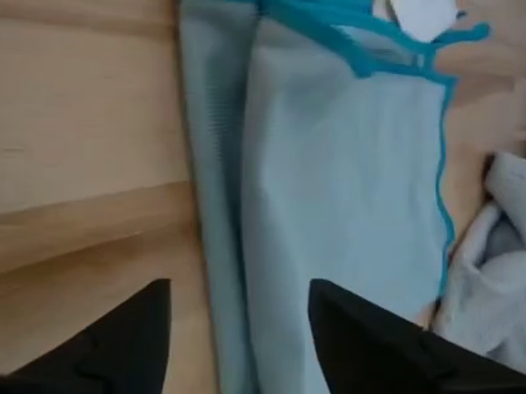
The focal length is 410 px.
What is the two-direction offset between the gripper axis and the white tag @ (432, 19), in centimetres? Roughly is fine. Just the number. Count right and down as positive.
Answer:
(12, -9)
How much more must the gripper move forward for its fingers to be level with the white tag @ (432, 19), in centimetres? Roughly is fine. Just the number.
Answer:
16
